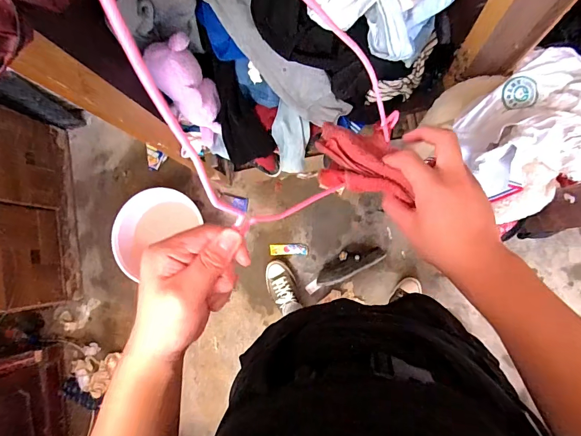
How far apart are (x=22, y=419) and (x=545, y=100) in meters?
1.85

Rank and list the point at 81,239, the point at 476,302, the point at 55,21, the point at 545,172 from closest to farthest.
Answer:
the point at 476,302, the point at 55,21, the point at 545,172, the point at 81,239

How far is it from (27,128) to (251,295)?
1080 mm

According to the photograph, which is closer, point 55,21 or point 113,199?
point 55,21

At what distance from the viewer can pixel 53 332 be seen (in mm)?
1550

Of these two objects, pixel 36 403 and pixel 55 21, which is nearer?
pixel 55 21

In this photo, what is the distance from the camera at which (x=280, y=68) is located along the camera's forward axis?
2.847 feet

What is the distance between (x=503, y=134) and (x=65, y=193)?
62.74 inches

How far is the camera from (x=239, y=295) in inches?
57.16

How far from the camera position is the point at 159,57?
0.83 metres

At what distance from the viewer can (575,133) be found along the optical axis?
0.60m

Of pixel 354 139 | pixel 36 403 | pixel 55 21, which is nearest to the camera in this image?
pixel 354 139

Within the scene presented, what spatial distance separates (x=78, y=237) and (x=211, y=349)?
2.508 feet

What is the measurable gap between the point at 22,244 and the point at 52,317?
36.9 cm

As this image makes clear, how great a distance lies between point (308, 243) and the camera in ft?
4.74

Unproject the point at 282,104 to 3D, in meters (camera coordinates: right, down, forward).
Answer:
(-0.019, -0.280, 0.927)

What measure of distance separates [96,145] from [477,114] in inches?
58.66

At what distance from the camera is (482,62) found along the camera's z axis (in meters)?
0.69

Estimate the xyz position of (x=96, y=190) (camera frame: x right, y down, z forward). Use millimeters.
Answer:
(-832, -117, 1611)

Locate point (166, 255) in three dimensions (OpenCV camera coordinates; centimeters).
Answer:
(-10.2, 3.1, 31.0)

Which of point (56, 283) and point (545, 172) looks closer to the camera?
point (545, 172)

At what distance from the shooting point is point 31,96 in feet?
4.71

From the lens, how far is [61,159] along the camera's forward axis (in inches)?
61.65
